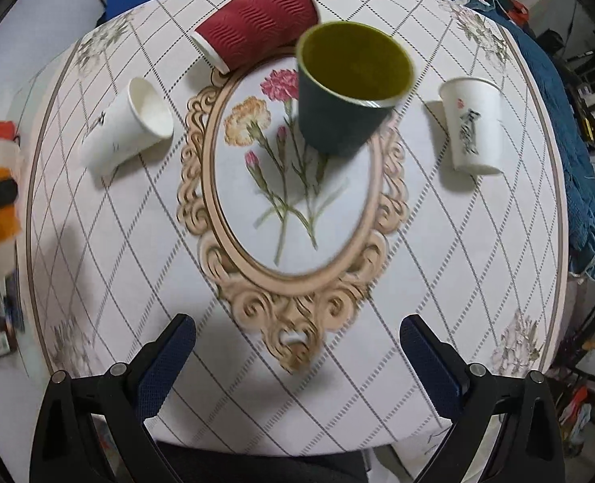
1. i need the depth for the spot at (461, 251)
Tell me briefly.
From where the picture was taken, the spot at (461, 251) is about 221 millimetres away.
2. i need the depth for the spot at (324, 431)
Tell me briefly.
From where the picture was taken, the spot at (324, 431) is about 220 millimetres away.
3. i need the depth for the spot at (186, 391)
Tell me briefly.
From where the picture was taken, the spot at (186, 391) is about 219 millimetres away.
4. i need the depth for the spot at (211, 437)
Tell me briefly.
From where the picture was taken, the spot at (211, 437) is about 218 millimetres away.
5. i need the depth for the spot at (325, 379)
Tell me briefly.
From where the picture was taken, the spot at (325, 379) is about 220 millimetres away.
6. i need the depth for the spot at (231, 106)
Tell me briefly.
From where the picture was taken, the spot at (231, 106) is about 217 millimetres away.
